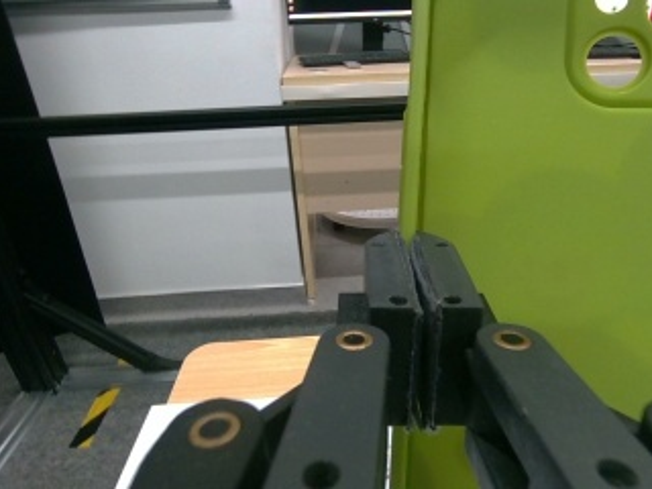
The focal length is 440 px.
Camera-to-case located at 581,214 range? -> Along the camera's viewing axis, the case located at 581,214 is 0.15 m out.
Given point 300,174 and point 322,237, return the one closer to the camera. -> In this photo, of point 300,174 and point 322,237, the one closer to the camera is point 300,174.
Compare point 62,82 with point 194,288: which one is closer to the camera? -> Of point 62,82 and point 194,288, the camera is closer to point 62,82.
